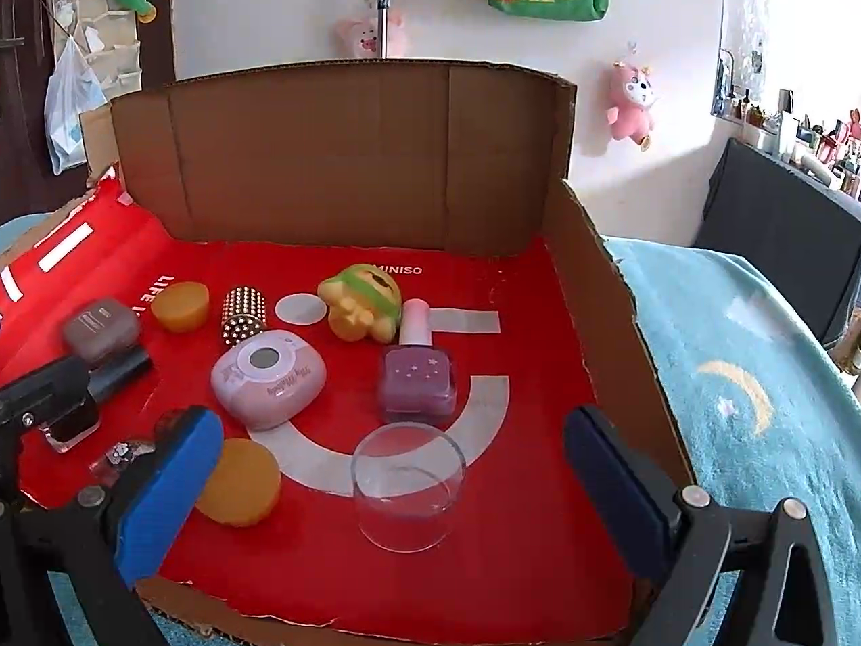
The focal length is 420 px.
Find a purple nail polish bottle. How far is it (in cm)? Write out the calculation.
Position in the image: (418, 389)
Opposite edges: (383, 361), (450, 361)
Size in the image = 450 - 383 = 67 px
Actual size ~ 3.0 cm
Depth = focal length * actual size / size in the image = 420 * 3.0 / 67 = 18.8 cm
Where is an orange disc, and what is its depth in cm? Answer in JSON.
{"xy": [241, 490], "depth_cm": 13.1}
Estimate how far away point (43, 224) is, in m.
0.220
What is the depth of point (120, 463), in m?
0.123
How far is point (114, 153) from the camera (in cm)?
28.6
